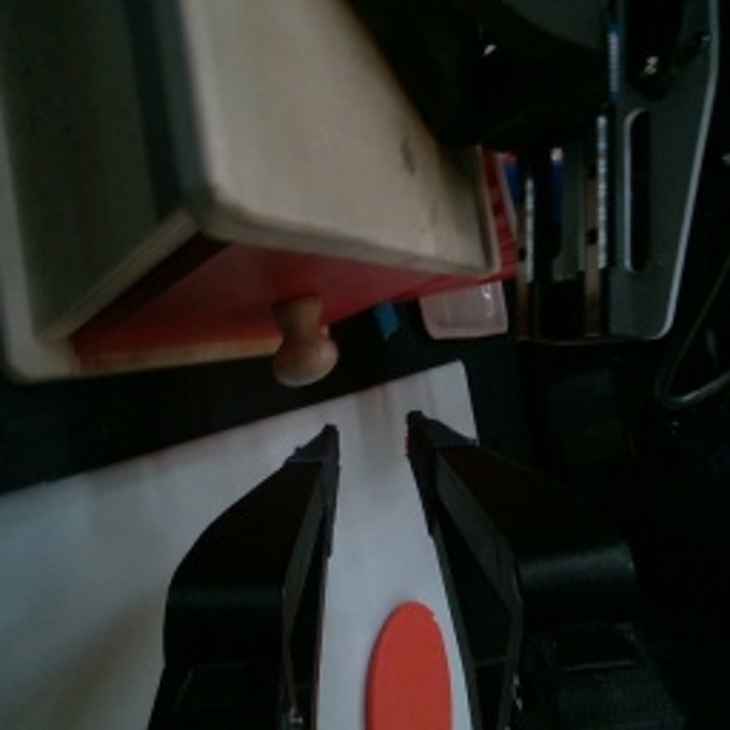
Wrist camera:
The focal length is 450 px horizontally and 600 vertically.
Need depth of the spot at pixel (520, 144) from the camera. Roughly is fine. 15 cm
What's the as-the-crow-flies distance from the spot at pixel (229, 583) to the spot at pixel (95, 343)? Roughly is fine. 10 cm
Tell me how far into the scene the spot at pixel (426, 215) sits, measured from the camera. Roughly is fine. 14 cm
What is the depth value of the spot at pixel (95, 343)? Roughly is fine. 14 cm
